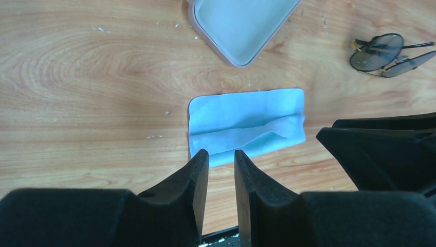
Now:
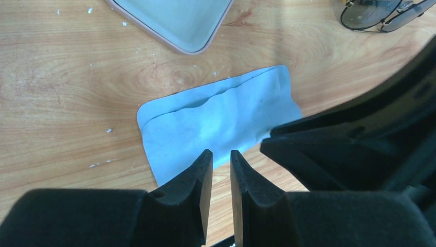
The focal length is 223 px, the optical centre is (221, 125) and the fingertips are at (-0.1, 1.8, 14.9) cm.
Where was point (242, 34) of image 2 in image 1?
[274, 59]
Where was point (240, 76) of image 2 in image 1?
[268, 91]
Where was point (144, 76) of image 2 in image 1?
[200, 77]
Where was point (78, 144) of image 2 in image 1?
[144, 118]
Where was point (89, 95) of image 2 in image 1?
[161, 83]
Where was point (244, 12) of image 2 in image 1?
[278, 43]
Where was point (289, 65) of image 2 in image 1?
[305, 89]
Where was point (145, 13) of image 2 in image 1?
[213, 33]
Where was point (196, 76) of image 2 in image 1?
[236, 84]
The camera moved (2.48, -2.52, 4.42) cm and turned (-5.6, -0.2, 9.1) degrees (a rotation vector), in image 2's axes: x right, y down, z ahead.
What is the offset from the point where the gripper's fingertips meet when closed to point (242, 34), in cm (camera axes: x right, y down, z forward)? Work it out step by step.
Same point in image 1: (274, 59)
Lens distortion: small
Corrected for the turn = (274, 59) rotated by (5.6, 0.2, -9.1) degrees = (263, 26)
Parallax in x = 263 - 242 = 21 px
Pixels from centre = 263 - 221 = 42 px
Depth = (focal length * move right - pixels from centre * move ahead) / parallax = (223 * 2.48 - 42 * 4.42) / 21 = (553.04 - 185.64) / 21 = 367.4 / 21 = 17.5 cm
Right of the camera = (x - centre x) * depth / focal length = (242 - 221) * 17.5 / 223 = 1.6 cm
Down from the camera = (y - centre y) * depth / focal length = (34 - 125) * 17.5 / 223 = -7.1 cm
Offset = (right, down, depth) - fingertips = (1.6, -7.1, 17.5) - (-0.1, 1.8, 14.9) = (1.7, -8.9, 2.6) cm
Between the fingers? no
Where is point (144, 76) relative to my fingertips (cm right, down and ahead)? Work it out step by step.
Same point in image 1: (200, 77)
Lens distortion: small
Corrected for the turn = (200, 77) rotated by (5.6, 0.2, -9.1) degrees = (191, 58)
Parallax in x = 191 - 144 = 47 px
Pixels from centre = 191 - 221 = -30 px
Depth = (focal length * move right - pixels from centre * move ahead) / parallax = (223 * 2.48 - (-30) * 4.42) / 47 = (553.04 - (-132.6)) / 47 = 685.64 / 47 = 14.6 cm
Right of the camera = (x - centre x) * depth / focal length = (144 - 221) * 14.6 / 223 = -5.0 cm
Down from the camera = (y - centre y) * depth / focal length = (76 - 125) * 14.6 / 223 = -3.2 cm
Offset = (right, down, depth) - fingertips = (-5.0, -3.2, 14.6) - (-0.1, 1.8, 14.9) = (-4.9, -5.0, -0.3) cm
Between the fingers? no
